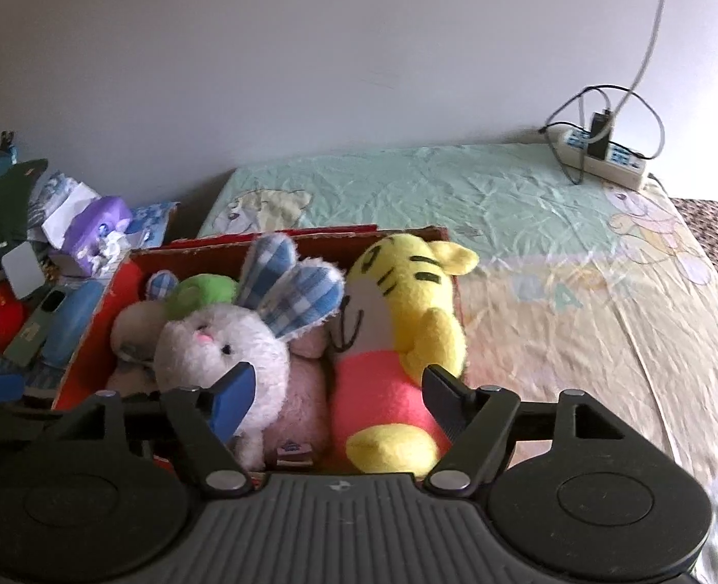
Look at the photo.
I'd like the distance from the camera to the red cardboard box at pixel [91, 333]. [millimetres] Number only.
253
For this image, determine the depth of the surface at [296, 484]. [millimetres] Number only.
56
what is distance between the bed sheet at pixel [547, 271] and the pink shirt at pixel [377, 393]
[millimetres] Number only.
297
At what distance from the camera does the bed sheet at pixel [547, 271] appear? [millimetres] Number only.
399
